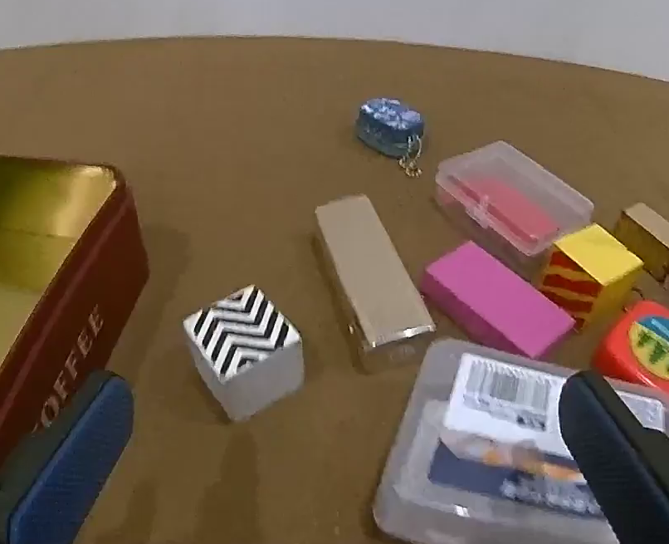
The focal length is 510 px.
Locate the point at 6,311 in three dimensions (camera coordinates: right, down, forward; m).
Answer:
(-0.164, 0.023, 0.222)

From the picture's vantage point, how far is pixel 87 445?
86 mm

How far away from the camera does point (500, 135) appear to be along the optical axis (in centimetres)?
34.7

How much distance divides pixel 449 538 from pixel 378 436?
4.8 centimetres

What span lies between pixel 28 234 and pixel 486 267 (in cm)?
24.8

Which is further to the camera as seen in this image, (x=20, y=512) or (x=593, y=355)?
(x=593, y=355)

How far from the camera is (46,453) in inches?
2.99

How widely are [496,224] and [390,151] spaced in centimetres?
9.3

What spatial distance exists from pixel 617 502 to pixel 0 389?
0.558 feet

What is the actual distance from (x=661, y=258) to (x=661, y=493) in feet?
0.757

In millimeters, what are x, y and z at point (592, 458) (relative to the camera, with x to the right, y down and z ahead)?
(51, 39, 91)

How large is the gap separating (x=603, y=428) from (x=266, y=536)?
12.1cm

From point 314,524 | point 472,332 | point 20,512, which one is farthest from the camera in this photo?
point 472,332

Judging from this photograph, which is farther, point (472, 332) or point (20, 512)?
point (472, 332)

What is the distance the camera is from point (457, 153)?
0.330m

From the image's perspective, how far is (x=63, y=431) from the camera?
0.269 ft

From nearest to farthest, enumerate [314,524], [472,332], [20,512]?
[20,512] < [314,524] < [472,332]

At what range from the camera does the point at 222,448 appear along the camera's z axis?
0.182m

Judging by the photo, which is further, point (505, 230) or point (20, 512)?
point (505, 230)

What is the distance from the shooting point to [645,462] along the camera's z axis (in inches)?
2.88

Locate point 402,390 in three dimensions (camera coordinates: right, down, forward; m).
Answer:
(0.027, 0.048, 0.203)

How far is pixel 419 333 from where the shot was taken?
0.214 m

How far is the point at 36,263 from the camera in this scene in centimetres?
24.4
